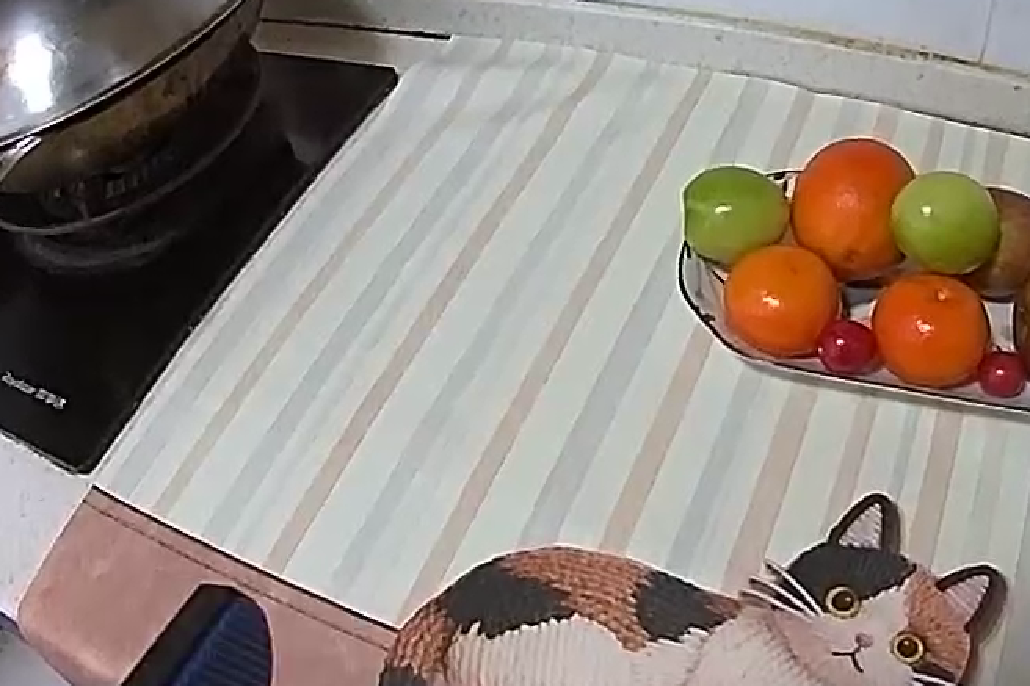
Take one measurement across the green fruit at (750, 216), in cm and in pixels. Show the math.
Actual size ≈ 5.7 cm
Endpoints: (684, 216), (787, 216)
Size in pixels = 787 − 684 = 103 px
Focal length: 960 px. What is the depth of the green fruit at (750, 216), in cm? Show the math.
Distance from the camera = focal length × actual size ÷ size in pixels = 960 × 5.7 ÷ 103 = 53.1 cm
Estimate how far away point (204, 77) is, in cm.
55.4
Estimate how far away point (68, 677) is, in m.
0.451
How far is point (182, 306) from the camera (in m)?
0.579
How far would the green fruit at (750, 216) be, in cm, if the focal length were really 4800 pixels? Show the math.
Distance from the camera = focal length × actual size ÷ size in pixels = 4800 × 5.7 ÷ 103 = 265.6 cm
